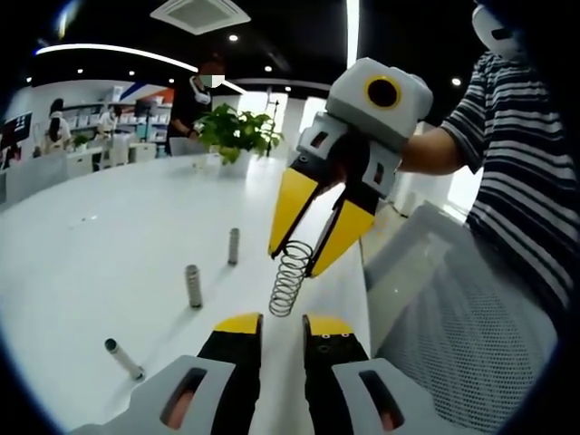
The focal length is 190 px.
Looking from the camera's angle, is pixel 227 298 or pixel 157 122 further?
pixel 157 122

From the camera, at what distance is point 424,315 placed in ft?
0.652

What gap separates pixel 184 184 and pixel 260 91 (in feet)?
16.764

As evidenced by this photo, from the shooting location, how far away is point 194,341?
0.486 feet

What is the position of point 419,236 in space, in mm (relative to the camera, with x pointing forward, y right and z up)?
(268, 223, -21)

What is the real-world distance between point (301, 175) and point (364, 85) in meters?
0.093

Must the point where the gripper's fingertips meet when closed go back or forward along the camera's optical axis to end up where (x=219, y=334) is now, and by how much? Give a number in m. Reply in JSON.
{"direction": "back", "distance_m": 0.040}

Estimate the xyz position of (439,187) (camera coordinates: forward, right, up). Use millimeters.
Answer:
(3209, 3372, 834)

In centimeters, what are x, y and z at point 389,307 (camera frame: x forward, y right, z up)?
(26.9, 17.2, -14.0)

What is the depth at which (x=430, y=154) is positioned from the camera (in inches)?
9.08

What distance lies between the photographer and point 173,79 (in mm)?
3184

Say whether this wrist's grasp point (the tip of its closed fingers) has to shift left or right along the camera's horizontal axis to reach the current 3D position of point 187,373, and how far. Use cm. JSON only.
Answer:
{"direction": "left", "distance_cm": 3.8}

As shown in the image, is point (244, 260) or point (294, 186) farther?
point (244, 260)

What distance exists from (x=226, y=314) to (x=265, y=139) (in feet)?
2.499

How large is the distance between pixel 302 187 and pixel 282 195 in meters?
0.012

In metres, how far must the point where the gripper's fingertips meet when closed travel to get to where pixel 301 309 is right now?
0.117

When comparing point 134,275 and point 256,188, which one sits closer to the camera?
point 134,275

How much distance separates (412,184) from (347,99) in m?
4.871

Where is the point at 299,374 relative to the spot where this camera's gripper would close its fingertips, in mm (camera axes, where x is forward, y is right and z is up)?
(25, 8, -83)

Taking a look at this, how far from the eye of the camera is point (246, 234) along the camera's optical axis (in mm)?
370

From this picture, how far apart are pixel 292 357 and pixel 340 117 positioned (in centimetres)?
22.8

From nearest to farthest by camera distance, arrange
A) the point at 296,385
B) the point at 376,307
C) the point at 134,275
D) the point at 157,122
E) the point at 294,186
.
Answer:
the point at 294,186 < the point at 296,385 < the point at 134,275 < the point at 376,307 < the point at 157,122

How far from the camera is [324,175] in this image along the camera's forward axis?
11.0cm

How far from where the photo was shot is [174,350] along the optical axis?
0.428 feet

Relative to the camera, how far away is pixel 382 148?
14.1cm

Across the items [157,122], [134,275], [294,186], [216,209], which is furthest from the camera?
[157,122]

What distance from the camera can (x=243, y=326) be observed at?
8.5 centimetres
